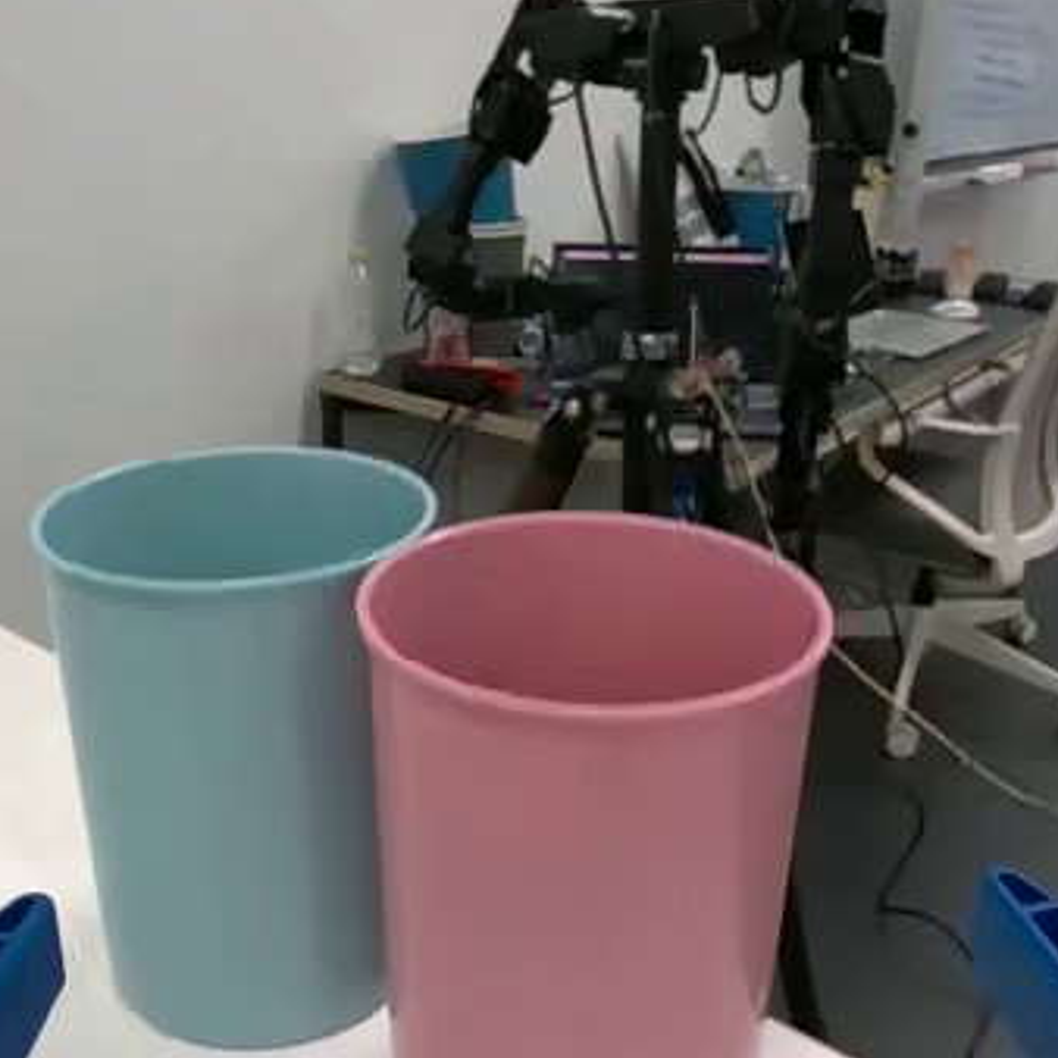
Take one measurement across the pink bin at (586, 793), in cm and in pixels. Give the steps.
Physical span ≈ 14.0 cm
Edges: (386, 884), (785, 852)
Span in pixels = √((785 − 386)² + (884 − 852)²) = 400 px
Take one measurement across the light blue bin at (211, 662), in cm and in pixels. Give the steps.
Physical span ≈ 26.6 cm
Edges: (234, 452), (234, 1047)
Span in pixels = 1047 − 452 = 595 px
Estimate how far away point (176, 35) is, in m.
1.706
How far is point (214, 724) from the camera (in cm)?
46.3
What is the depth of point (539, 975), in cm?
40.2
